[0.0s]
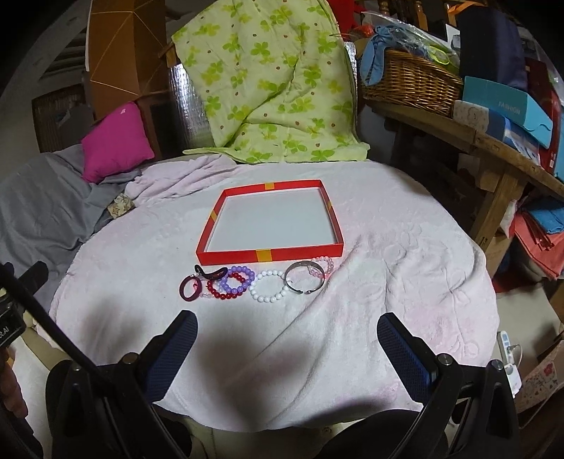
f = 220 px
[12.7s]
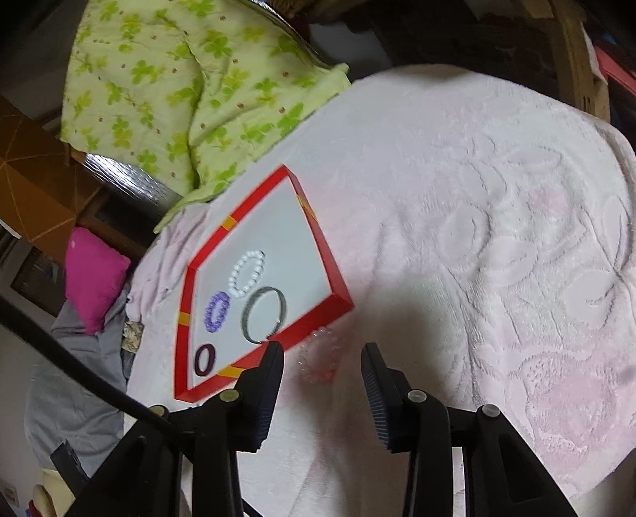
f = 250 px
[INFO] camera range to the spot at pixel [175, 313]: 46.7 centimetres
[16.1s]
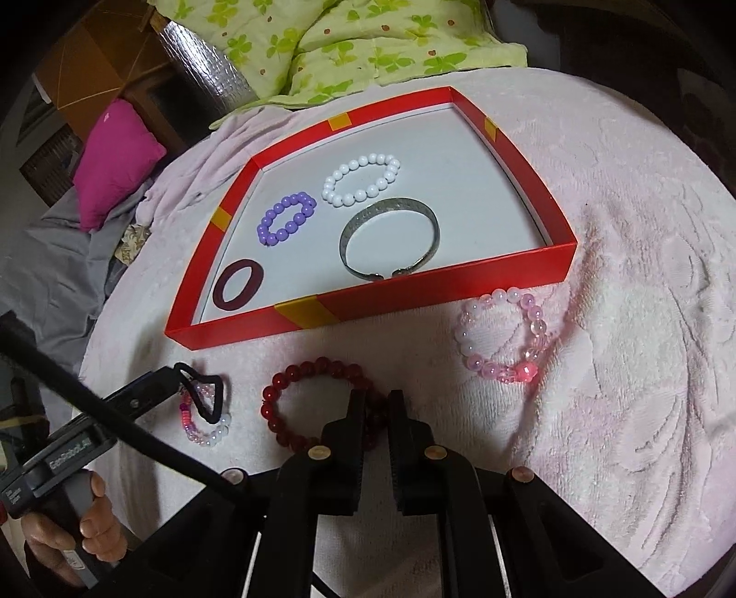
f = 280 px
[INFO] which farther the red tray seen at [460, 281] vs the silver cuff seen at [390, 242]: the silver cuff
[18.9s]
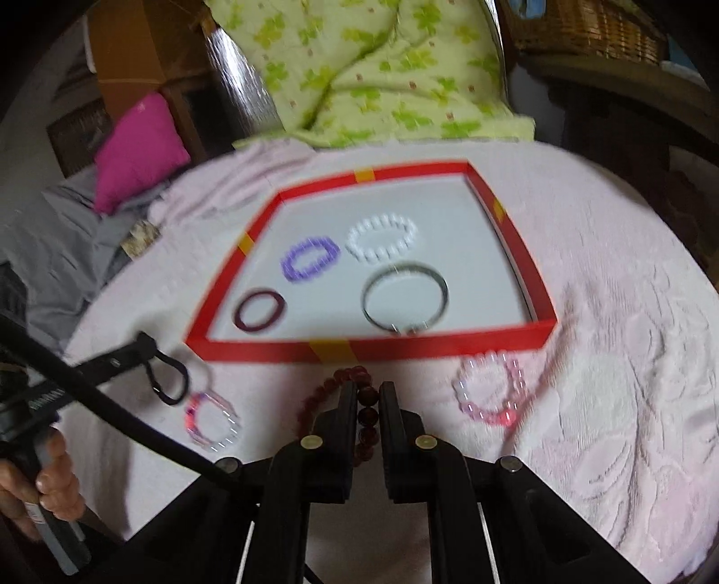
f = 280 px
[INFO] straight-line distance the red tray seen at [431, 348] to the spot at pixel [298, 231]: 21.8 centimetres
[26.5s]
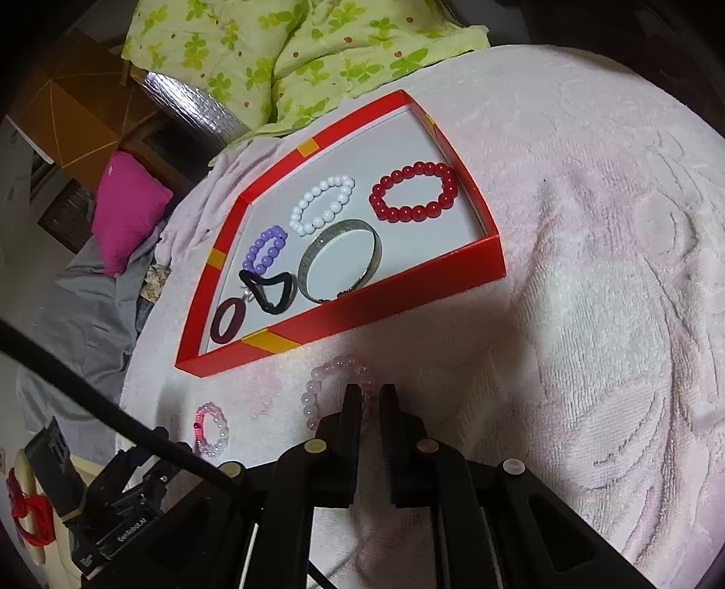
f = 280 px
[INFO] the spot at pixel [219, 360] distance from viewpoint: 19.3 centimetres
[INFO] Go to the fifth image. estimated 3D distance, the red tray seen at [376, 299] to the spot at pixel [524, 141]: 17.4 centimetres
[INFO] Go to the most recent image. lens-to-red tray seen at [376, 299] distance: 13.2 centimetres
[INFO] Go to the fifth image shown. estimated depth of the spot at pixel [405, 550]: 8.9 centimetres
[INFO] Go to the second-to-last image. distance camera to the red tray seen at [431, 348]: 15.9 centimetres
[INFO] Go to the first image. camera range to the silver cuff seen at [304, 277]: 35.2 centimetres
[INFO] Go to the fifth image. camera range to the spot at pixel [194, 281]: 38.3 centimetres
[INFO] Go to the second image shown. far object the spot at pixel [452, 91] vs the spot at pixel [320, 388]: the spot at pixel [452, 91]
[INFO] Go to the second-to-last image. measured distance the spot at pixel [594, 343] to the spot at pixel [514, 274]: 8.6 centimetres
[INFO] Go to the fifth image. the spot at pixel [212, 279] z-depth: 27.6 centimetres
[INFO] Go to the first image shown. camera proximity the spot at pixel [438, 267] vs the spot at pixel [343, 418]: the spot at pixel [343, 418]
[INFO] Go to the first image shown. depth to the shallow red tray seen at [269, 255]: 37.3 centimetres
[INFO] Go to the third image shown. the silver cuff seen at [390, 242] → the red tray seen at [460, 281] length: 6.0 centimetres
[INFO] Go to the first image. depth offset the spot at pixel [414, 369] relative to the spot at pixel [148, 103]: -70.1 centimetres
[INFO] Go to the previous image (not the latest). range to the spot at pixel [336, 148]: 56.9 centimetres
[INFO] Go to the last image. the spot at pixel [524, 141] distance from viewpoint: 15.6 centimetres
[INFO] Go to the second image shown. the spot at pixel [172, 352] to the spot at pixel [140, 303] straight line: 41.7 centimetres
